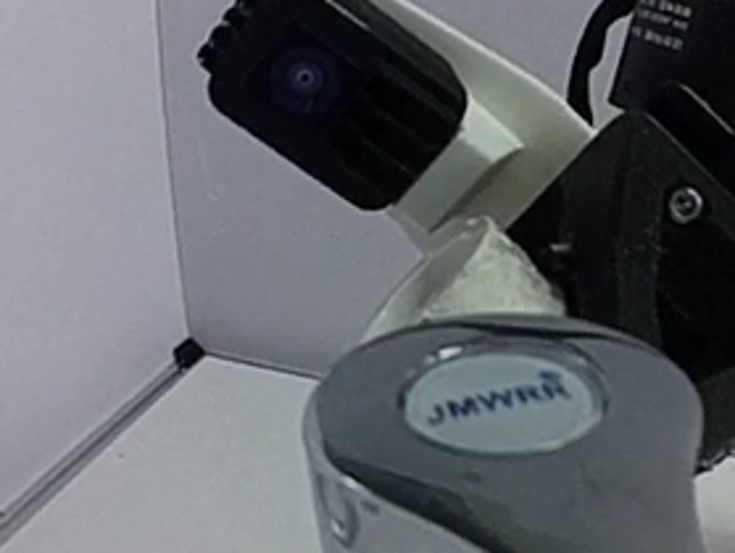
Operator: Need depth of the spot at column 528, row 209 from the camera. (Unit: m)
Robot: 0.194 m
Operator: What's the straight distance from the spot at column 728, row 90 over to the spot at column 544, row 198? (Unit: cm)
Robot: 8.7 cm
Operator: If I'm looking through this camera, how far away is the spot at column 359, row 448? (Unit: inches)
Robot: 2.5 in
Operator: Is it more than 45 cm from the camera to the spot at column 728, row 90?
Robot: no
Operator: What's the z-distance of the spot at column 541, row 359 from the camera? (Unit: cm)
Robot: 7.1 cm
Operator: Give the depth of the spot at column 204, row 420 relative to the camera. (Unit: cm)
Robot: 82.2 cm
